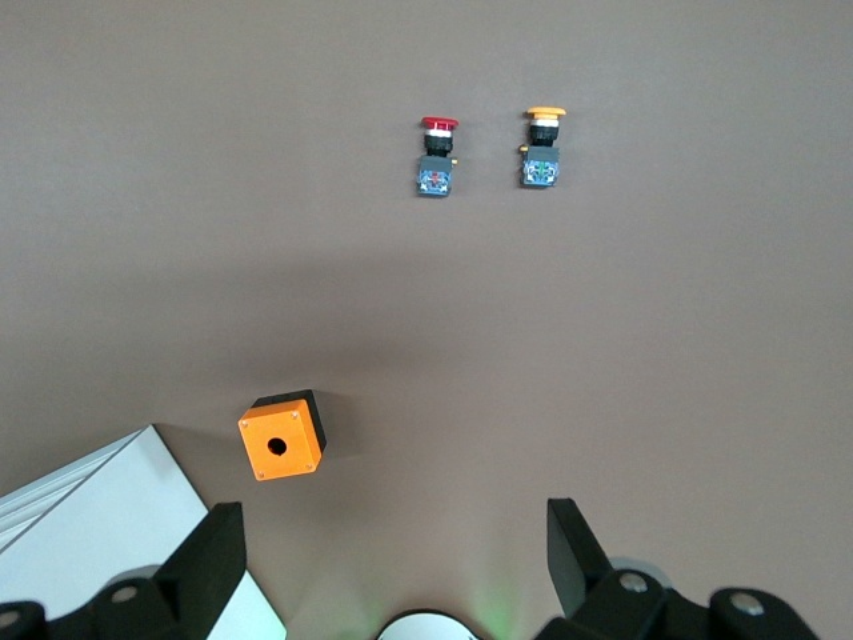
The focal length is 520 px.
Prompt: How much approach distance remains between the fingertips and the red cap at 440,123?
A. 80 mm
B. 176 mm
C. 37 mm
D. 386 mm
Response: D. 386 mm

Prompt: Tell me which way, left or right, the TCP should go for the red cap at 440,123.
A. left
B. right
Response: B. right

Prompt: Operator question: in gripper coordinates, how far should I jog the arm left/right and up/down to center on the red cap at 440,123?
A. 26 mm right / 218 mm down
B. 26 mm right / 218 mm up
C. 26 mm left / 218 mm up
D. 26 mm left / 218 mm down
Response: B. 26 mm right / 218 mm up

